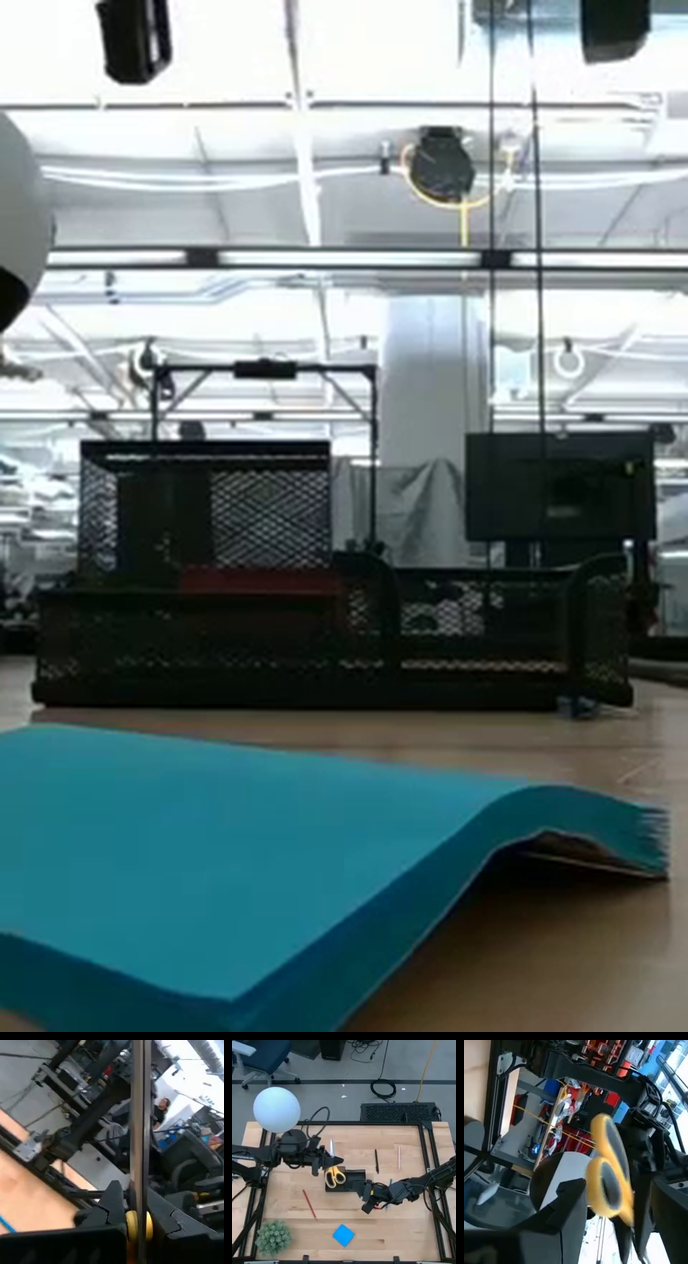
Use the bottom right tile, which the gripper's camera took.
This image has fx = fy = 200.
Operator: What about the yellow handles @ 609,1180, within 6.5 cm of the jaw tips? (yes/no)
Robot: Yes
